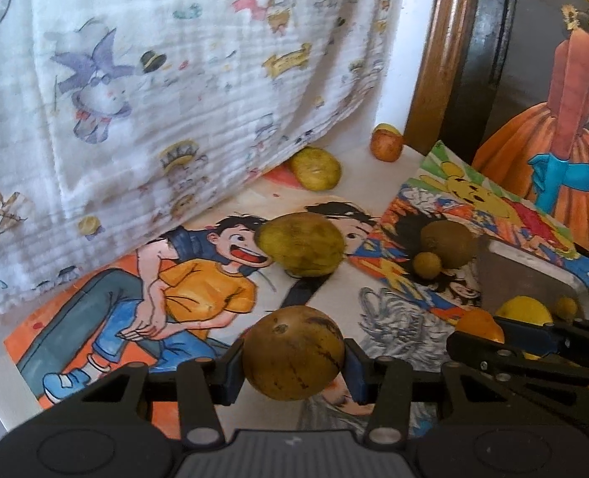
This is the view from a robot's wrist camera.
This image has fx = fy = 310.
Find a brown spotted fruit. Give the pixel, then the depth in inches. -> (292, 351), 4.8 inches
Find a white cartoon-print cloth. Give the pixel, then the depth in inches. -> (144, 105), 6.5 inches
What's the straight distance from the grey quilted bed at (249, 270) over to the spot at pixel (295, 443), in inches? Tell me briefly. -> I can't answer that: there isn't a grey quilted bed in the photo.
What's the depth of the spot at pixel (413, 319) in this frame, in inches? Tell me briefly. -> 9.3 inches.
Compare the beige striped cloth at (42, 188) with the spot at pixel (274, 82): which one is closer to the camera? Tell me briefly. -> I'd need a view that shows the beige striped cloth, and this one doesn't.
